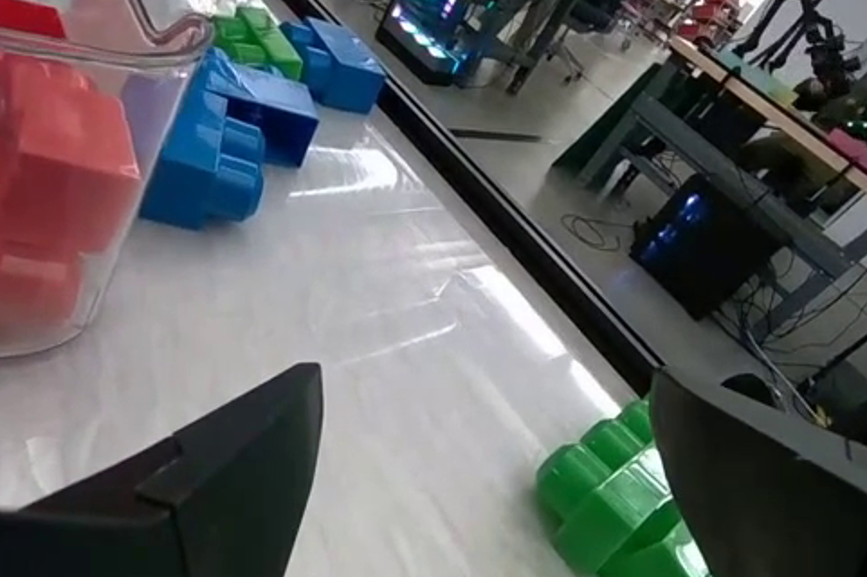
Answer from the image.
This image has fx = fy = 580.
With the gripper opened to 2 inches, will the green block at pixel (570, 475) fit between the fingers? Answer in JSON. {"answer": true}
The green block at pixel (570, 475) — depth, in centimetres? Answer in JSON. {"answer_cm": 22.2}
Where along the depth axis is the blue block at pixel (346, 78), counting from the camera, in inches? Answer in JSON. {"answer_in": 15.2}
